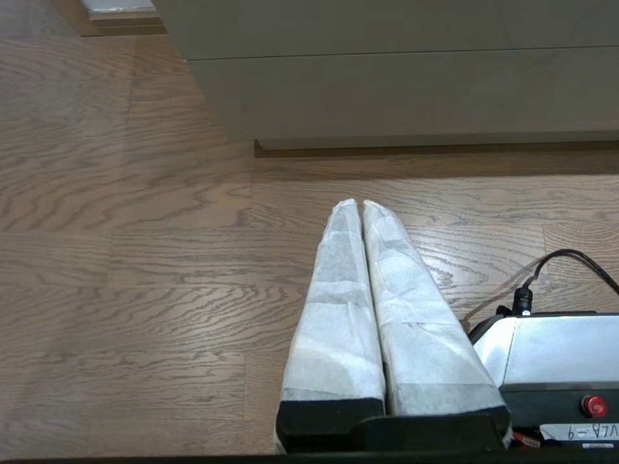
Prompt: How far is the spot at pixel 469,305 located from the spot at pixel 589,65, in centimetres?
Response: I get 48 centimetres.

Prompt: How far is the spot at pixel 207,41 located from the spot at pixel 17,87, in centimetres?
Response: I get 78 centimetres.

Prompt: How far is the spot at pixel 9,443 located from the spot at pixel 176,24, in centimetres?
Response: I get 87 centimetres.

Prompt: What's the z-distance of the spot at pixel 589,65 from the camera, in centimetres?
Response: The camera is 63 centimetres from the spot at pixel 589,65.

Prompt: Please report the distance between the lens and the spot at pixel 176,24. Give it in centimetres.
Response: About 56 centimetres from the camera.

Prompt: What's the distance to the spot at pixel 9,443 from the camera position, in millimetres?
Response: Its depth is about 852 millimetres.

